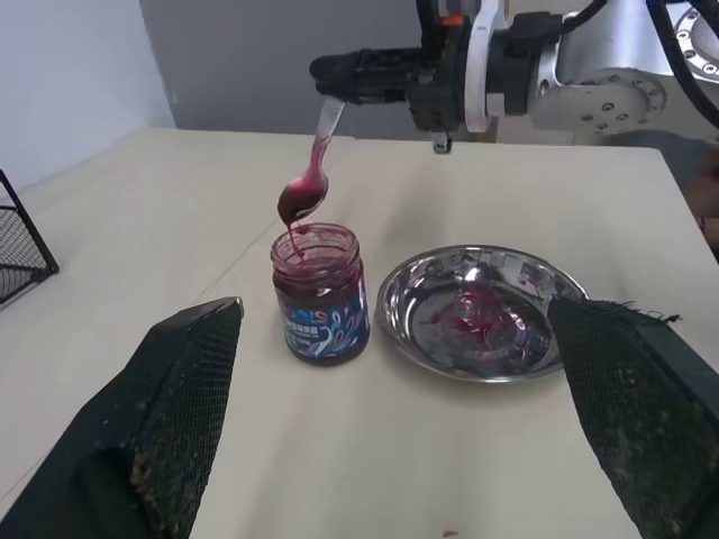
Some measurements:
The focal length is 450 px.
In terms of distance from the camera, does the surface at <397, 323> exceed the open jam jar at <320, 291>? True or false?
true
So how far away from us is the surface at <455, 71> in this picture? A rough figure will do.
241 mm
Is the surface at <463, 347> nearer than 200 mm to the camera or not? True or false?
false
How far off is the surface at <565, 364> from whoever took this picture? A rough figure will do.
97 mm
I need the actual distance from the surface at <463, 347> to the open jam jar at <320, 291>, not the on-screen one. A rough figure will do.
104 mm
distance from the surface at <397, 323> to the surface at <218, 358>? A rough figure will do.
217 mm
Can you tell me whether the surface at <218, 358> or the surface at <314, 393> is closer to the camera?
the surface at <218, 358>
